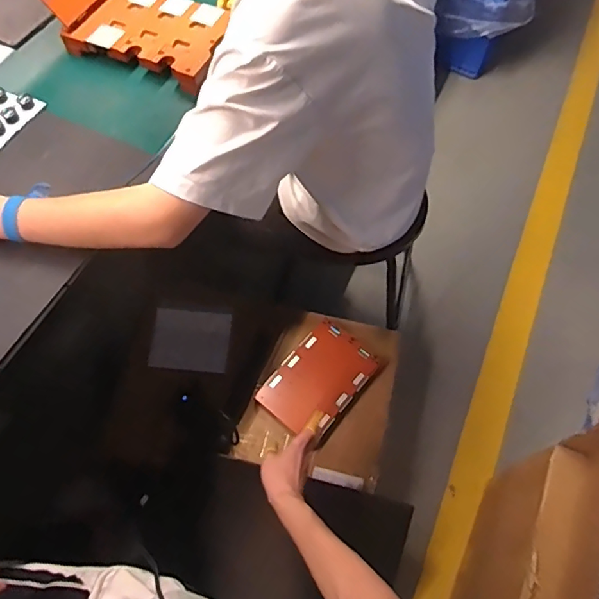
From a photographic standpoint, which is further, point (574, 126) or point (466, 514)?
point (574, 126)

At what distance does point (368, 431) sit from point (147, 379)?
499 millimetres

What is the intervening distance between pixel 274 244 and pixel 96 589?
822 millimetres

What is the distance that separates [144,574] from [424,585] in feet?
2.702

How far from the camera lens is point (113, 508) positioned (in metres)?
0.988

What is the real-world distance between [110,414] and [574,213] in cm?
173.8

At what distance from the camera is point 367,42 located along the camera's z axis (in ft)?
1.890

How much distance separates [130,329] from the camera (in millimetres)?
1348

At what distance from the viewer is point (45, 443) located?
48.85 inches

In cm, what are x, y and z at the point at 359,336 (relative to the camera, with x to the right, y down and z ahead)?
(13.6, 8.4, 112.8)

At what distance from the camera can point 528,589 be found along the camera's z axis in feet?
2.532

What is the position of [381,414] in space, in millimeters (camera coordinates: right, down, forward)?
(180, 251, 1083)

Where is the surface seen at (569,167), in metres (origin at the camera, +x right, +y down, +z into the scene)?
(0.898, -0.438, 1.648)

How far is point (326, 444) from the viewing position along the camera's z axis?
1.066 m

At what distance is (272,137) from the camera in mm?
581

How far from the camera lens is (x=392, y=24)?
0.591 metres

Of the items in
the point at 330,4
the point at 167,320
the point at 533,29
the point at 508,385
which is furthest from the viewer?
the point at 533,29

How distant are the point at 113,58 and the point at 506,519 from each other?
106.8 centimetres

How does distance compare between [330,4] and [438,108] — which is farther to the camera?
[438,108]

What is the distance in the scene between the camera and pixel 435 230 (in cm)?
156.5

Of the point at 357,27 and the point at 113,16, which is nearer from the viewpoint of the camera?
the point at 357,27

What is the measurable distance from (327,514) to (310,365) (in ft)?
0.996

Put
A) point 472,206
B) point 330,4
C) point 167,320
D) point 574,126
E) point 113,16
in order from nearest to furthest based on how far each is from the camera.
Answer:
point 330,4 < point 113,16 < point 167,320 < point 472,206 < point 574,126
